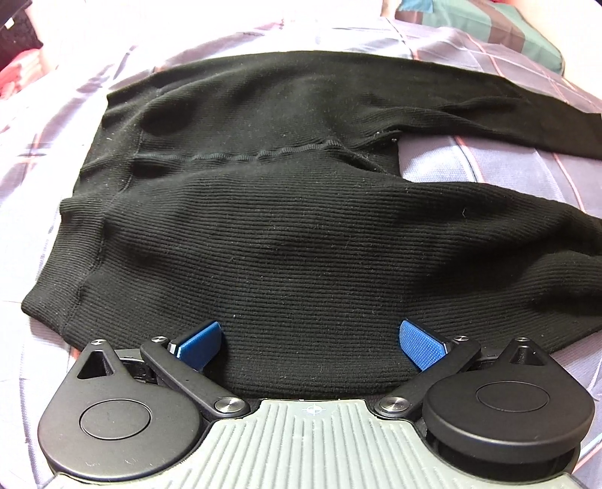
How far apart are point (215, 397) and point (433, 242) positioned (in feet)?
0.43

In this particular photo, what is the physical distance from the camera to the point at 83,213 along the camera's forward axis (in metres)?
0.16

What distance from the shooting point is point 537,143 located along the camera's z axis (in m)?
0.21

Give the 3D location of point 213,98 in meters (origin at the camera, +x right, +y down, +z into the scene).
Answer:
(-0.089, -0.141, 0.214)

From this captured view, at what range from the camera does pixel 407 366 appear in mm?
129

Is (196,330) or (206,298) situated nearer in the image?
(196,330)

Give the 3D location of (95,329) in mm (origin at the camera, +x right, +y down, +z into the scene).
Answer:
(-127, 44, 125)

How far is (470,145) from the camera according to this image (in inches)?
8.30

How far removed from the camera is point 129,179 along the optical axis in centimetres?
18.3

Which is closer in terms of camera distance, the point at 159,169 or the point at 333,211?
the point at 333,211

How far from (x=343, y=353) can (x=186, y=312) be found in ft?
0.29

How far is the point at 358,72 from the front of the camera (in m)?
0.24

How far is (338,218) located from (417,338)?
2.93 inches

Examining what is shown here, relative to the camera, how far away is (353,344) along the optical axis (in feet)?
0.46

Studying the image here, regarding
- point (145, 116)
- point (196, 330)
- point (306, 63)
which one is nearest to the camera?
point (196, 330)

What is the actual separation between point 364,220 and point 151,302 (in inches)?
5.09

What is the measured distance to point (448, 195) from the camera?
148 millimetres

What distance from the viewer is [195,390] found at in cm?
6.8

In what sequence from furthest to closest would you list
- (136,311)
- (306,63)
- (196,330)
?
(306,63) → (136,311) → (196,330)

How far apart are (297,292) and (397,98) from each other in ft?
0.68

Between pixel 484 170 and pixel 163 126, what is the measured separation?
28.3 cm

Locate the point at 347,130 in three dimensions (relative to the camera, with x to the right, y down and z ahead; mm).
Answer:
(29, -100, 208)
